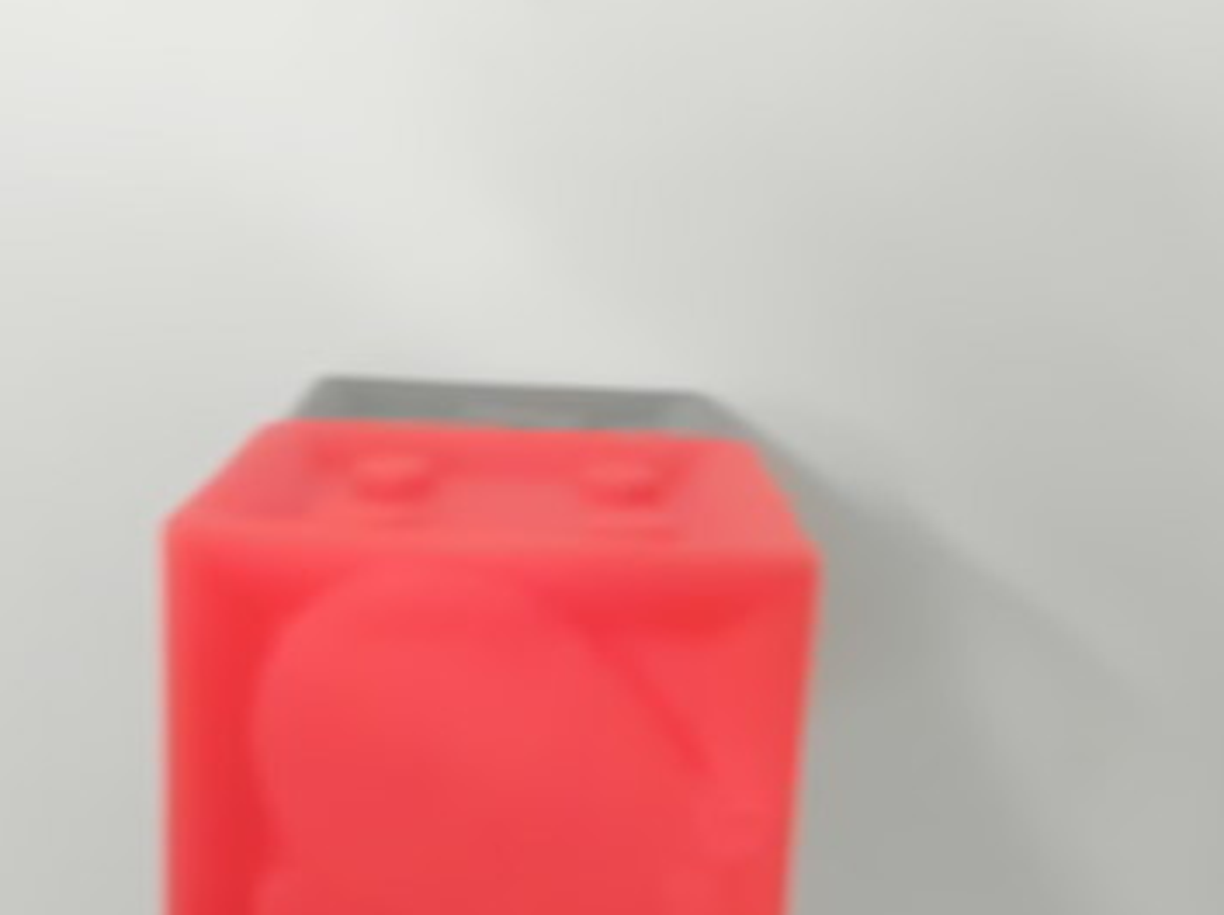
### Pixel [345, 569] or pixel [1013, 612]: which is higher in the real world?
Pixel [345, 569].

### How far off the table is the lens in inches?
9.7 inches.

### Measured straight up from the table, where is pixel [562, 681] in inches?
4.2 inches.

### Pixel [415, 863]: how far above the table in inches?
4.2 inches.

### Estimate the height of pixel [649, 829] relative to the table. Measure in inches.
4.2 inches.

